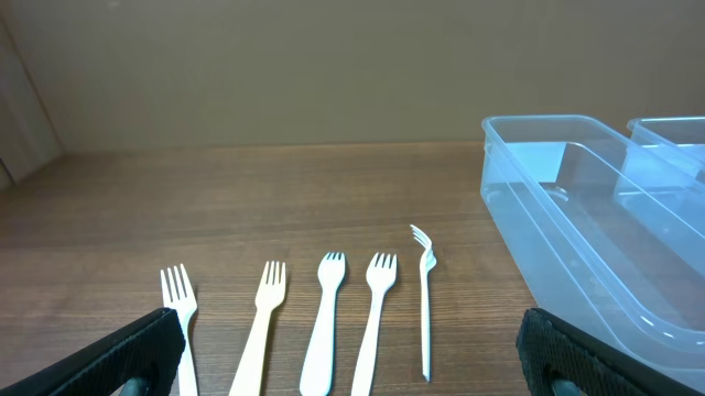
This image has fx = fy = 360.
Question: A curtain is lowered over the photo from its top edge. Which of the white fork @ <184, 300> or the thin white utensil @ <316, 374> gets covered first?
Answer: the white fork

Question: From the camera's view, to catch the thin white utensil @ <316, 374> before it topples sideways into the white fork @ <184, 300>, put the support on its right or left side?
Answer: left

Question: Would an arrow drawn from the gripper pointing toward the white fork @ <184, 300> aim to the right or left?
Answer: left

